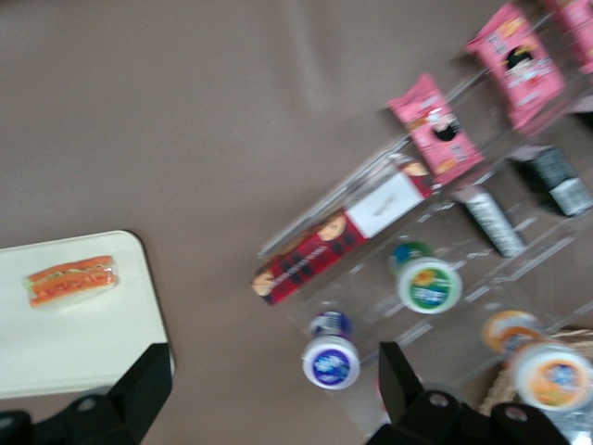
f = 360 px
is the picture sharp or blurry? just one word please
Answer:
blurry
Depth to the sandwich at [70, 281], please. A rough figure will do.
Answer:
Judging by eye, the sandwich at [70, 281] is 55 centimetres from the camera.
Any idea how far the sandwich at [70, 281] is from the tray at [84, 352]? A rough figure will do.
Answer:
Measured point to point, the sandwich at [70, 281] and the tray at [84, 352] are 14 centimetres apart.
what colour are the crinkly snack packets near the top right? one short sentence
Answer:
the packets are pink.
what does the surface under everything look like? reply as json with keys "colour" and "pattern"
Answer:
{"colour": "greyish brown", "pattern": "plain"}
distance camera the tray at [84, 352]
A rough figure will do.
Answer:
The camera sees the tray at [84, 352] at a depth of 60 centimetres.
